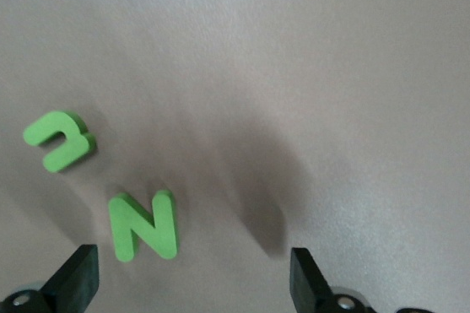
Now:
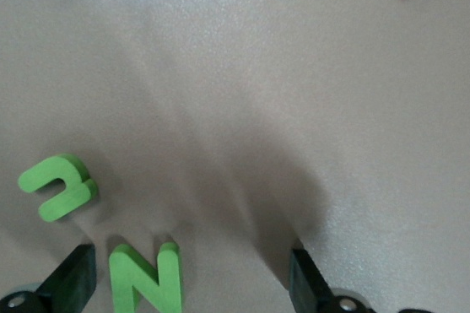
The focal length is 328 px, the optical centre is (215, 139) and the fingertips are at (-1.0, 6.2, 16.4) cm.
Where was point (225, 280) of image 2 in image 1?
[216, 232]
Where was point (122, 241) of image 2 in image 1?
[120, 190]
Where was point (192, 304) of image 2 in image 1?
[187, 246]
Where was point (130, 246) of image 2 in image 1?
[127, 194]
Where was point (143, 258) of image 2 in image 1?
[140, 204]
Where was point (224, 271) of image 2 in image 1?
[215, 225]
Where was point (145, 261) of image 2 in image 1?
[141, 207]
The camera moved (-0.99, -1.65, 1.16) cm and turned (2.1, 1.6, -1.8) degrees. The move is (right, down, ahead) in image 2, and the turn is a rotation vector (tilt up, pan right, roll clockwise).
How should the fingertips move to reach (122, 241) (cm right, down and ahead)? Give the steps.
Match in image 1: (120, 190)
Lens distortion: small
With the camera's turn undone = (120, 190) rotated by (-2.1, -1.6, 1.8) degrees = (108, 200)
Shift in y = 200 - 241 = -41 px
Pixels from centre = 200 - 139 = 61 px
Depth = (focal length * move down - pixels from centre * move ahead) / shift = (328 * (-1.65) - 61 * 1.16) / (-41) = (-541.2 - 70.76) / (-41) = -611.96 / (-41) = 14.9 cm
Right of the camera = (x - centre x) * depth / focal length = (122 - 215) * 14.9 / 328 = -4.2 cm
Down from the camera = (y - centre y) * depth / focal length = (241 - 139) * 14.9 / 328 = 4.6 cm
Offset = (right, down, depth) - fingertips = (-4.2, 4.6, 14.9) - (-1.0, 6.2, 16.4) = (-3.2, -1.6, -1.5) cm
Is that point where the fingertips would close? maybe
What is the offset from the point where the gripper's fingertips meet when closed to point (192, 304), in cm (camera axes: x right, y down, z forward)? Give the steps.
Match in image 1: (187, 246)
Lens distortion: small
With the camera's turn undone = (187, 246) rotated by (-2.1, -1.6, 1.8) degrees = (174, 259)
Shift in y = 259 - 304 = -45 px
Pixels from centre = 259 - 139 = 120 px
Depth = (focal length * move down - pixels from centre * move ahead) / shift = (328 * (-1.65) - 120 * 1.16) / (-45) = (-541.2 - 139.2) / (-45) = -680.4 / (-45) = 15.1 cm
Right of the camera = (x - centre x) * depth / focal length = (192 - 215) * 15.1 / 328 = -1.1 cm
Down from the camera = (y - centre y) * depth / focal length = (304 - 139) * 15.1 / 328 = 7.6 cm
Offset = (right, down, depth) - fingertips = (-1.1, 7.6, 15.1) - (-1.0, 6.2, 16.4) = (-0.1, 1.4, -1.3) cm
Is that point where the fingertips would close? maybe
